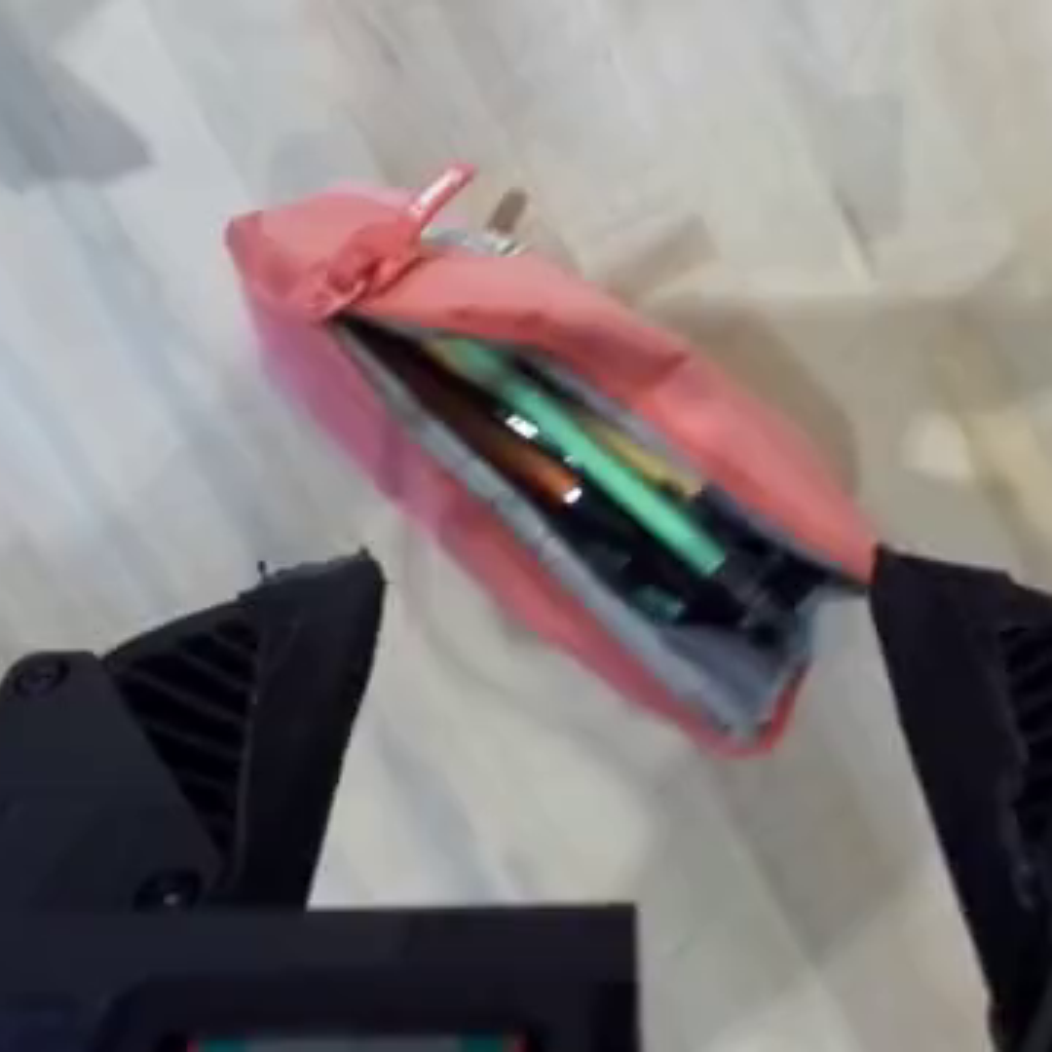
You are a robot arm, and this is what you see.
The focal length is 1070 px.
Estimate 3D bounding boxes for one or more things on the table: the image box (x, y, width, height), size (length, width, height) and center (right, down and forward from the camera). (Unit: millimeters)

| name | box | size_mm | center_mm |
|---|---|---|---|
| red pencil case | [228, 167, 646, 584] | [214, 92, 99] | [10, -30, 335] |

